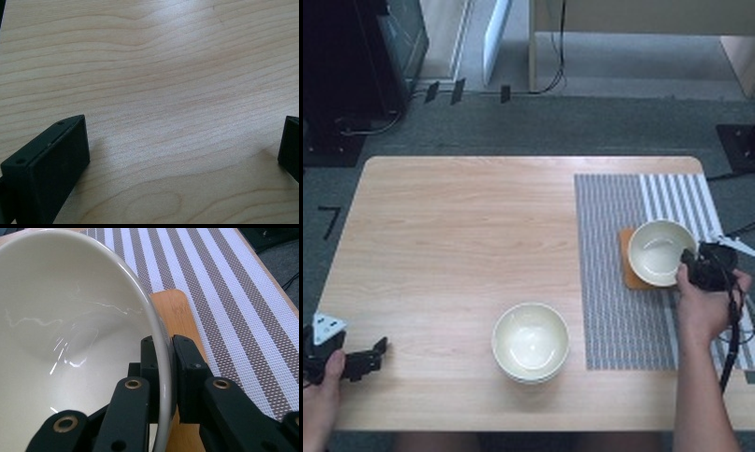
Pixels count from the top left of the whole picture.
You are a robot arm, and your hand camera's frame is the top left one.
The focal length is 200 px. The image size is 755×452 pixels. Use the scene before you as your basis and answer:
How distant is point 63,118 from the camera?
0.11 m

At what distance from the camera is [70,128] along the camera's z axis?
7.8 centimetres

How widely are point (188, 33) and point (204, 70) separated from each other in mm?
32

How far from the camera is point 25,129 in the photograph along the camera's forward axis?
0.11m

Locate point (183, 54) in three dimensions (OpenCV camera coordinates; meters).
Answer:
(0.022, -0.036, 0.127)

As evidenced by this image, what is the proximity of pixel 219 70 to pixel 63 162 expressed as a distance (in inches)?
3.79

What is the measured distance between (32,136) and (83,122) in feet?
0.14

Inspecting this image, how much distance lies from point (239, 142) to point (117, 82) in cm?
7.6

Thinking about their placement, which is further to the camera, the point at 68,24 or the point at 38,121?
the point at 68,24

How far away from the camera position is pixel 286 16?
5.38 inches

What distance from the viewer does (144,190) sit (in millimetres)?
94

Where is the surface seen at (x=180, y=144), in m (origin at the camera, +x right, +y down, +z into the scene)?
(0.016, 0.016, 0.102)

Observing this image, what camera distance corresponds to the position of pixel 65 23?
146mm

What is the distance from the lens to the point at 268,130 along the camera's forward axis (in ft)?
0.33

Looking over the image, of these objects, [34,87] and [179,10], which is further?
[179,10]

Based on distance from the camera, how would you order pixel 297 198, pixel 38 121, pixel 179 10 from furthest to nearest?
pixel 179 10 > pixel 38 121 > pixel 297 198

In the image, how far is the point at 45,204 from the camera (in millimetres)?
64

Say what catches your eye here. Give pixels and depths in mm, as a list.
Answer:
- table (178, 93): 115 mm
